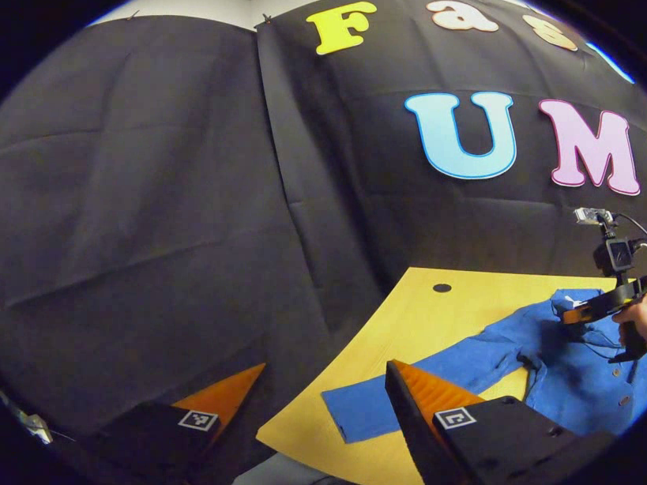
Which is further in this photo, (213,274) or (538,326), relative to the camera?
(213,274)

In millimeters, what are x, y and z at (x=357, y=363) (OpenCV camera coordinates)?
(61, 248, 405)

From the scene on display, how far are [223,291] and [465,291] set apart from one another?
686 millimetres

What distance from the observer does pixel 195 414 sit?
0.07 m

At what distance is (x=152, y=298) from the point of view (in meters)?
0.54

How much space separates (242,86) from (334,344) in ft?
4.10

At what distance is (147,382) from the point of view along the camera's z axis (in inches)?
18.60

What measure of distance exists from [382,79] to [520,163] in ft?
1.70

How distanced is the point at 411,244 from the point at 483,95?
622 millimetres

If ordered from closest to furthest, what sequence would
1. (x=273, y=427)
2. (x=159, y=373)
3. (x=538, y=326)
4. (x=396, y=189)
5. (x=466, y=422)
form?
(x=466, y=422) < (x=273, y=427) < (x=538, y=326) < (x=159, y=373) < (x=396, y=189)

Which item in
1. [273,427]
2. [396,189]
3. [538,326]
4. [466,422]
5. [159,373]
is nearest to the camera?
[466,422]

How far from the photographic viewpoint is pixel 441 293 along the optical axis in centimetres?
61.7

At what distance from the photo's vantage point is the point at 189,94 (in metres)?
0.59

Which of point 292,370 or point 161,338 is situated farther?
point 292,370

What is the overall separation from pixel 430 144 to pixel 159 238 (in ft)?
2.69

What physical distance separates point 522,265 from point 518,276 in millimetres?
57

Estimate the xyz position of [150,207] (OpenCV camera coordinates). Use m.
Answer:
(-0.455, -0.115, 0.550)

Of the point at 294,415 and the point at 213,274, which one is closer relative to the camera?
the point at 294,415

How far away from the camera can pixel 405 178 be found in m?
0.76

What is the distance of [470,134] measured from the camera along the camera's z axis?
1.913 feet

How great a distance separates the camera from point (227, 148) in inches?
27.93

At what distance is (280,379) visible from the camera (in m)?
0.79

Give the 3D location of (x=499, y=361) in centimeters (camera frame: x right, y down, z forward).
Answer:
(31.3, 23.1, 31.9)
